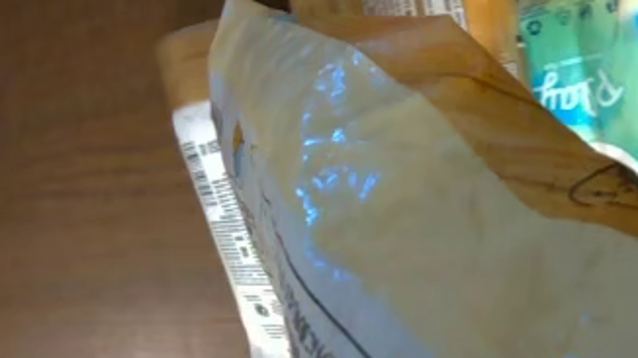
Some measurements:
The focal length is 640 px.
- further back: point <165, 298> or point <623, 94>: Point <165, 298>.
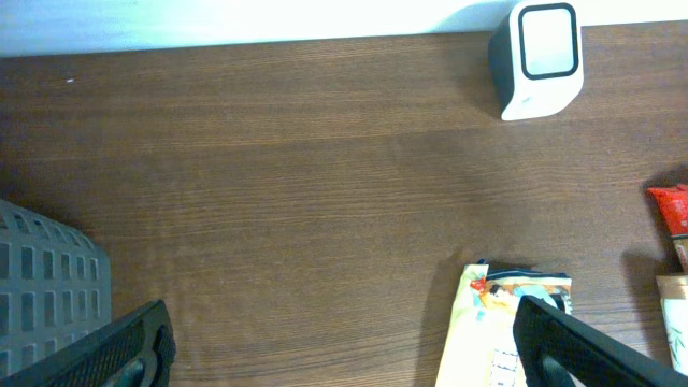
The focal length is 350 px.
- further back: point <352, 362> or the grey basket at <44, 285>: Point <352, 362>.
